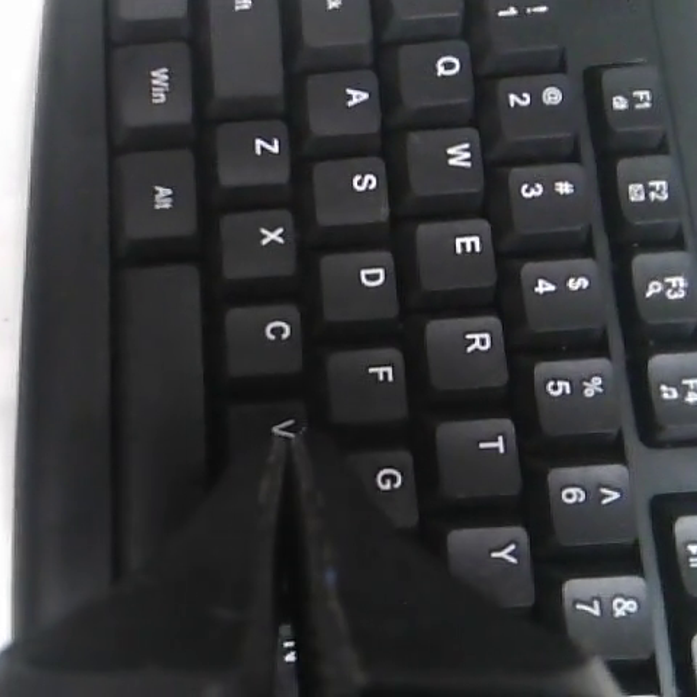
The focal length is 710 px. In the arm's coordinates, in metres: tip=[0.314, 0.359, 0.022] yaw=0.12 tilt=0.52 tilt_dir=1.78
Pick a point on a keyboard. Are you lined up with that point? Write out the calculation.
Keyboard: at (426, 231)
Going straight down, the gripper lands at: (287, 516)
Gap right in the picture: about 0.026 m
Gap up in the picture: about 0.053 m
Picture right, in the arm's axes = (cos(yaw), sin(yaw)) = (cos(0.12), sin(0.12)) = (0.993, 0.120)
Picture up, in the arm's axes = (-sin(yaw), cos(yaw)) = (-0.120, 0.993)
Move = gap right * picture right + gap up * picture up = 0.026 * (0.993, 0.120) + 0.053 * (-0.120, 0.993) = (0.019, 0.056) m
New position = tip + move = (0.314, 0.359) + (0.019, 0.056) = (0.333, 0.415) m
Distance to move = sqrt(0.019^2 + 0.056^2) = 0.059 m
Lined up (within 0.02 m)? 0.059 >= 0.02, so no
